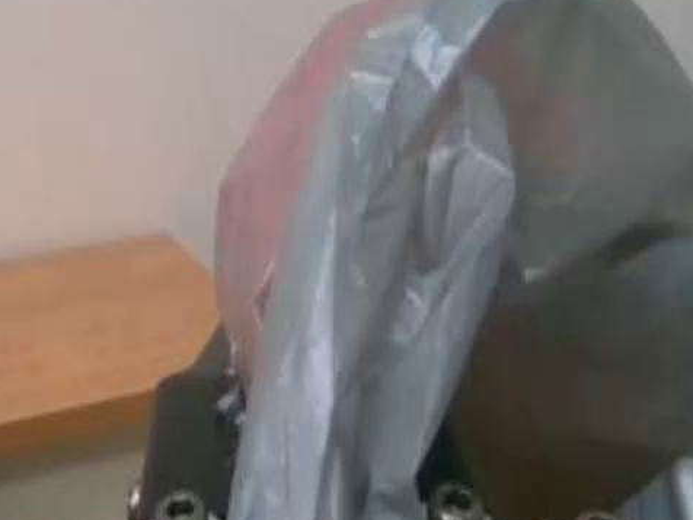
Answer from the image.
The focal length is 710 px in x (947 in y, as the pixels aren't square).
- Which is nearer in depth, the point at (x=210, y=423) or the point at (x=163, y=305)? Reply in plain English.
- The point at (x=210, y=423) is in front.
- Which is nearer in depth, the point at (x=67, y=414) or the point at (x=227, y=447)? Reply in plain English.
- The point at (x=227, y=447) is in front.
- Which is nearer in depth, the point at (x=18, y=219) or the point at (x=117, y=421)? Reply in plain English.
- The point at (x=117, y=421) is in front.
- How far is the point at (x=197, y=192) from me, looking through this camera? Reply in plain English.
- It's roughly 69.2cm from the lens.
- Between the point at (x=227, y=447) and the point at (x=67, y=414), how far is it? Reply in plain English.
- roughly 24.9cm
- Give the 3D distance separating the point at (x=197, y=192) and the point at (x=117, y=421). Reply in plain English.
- It comes to 36.6cm.
